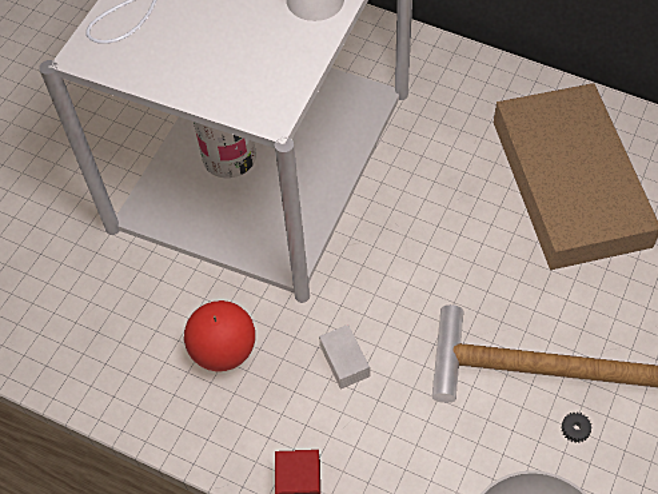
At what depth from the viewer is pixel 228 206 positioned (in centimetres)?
128.8

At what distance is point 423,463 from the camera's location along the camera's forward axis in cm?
112.2

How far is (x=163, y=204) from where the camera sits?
4.241 feet

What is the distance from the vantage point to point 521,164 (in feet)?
4.152

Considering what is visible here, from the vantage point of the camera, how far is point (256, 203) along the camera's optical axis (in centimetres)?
128.9

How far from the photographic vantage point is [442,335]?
1173 millimetres

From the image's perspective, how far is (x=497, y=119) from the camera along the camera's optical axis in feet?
4.370

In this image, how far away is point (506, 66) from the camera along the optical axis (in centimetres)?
140.5

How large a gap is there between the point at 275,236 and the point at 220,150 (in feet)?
0.404

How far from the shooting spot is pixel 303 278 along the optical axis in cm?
118.0

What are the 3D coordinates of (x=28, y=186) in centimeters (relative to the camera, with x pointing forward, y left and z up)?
(132.8, 37.7, 7.7)

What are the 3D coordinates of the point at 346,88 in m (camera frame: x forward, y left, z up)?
(1.378, -0.023, 0.211)

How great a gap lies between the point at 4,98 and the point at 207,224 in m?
0.354

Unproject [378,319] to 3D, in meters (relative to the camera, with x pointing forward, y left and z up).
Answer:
(1.213, -0.058, -0.085)
